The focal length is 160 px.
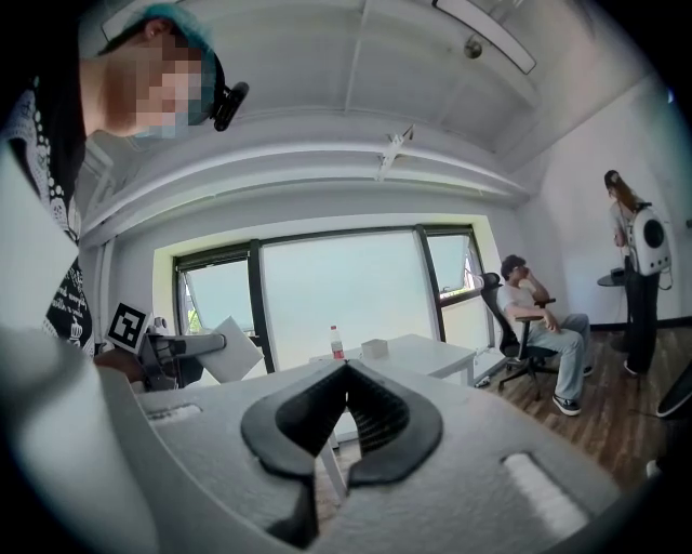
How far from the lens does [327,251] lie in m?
1.542

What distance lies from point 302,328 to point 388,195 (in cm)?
142.0

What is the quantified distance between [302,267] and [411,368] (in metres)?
1.197

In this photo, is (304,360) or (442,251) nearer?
(304,360)

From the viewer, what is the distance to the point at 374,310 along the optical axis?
60.01 inches

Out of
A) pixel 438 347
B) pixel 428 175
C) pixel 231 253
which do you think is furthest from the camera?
pixel 231 253

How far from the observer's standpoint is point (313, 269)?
149.1cm

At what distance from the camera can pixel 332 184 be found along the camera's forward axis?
1192 mm

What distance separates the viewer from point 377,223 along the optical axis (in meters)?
1.492

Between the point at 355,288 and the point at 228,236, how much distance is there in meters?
1.201

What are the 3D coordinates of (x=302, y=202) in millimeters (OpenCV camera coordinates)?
(-360, -601, 1204)

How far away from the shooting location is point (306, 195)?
1220 millimetres

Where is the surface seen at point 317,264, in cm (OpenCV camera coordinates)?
(-28.2, -13.0, 150.6)

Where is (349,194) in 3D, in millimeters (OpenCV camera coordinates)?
(19, -710, 1285)

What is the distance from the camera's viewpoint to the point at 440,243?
1.863 m

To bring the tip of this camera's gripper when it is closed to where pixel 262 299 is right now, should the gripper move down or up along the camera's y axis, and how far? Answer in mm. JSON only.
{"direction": "down", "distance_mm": 122}

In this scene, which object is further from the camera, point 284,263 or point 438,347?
point 284,263

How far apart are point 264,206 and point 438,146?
1.394m

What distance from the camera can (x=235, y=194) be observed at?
1020 millimetres

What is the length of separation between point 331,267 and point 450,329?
1.488m

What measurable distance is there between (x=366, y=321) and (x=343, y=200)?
3.575 ft

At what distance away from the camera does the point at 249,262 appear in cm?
130.8

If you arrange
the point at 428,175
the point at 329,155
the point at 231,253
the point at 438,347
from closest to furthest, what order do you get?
1. the point at 438,347
2. the point at 329,155
3. the point at 428,175
4. the point at 231,253

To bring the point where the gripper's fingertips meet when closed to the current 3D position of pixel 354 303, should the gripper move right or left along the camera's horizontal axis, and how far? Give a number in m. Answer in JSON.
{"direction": "right", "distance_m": 0.068}

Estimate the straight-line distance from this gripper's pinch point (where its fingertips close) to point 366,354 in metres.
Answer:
0.925

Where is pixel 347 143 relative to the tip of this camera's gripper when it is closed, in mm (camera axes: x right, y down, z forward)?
(7, -833, 678)
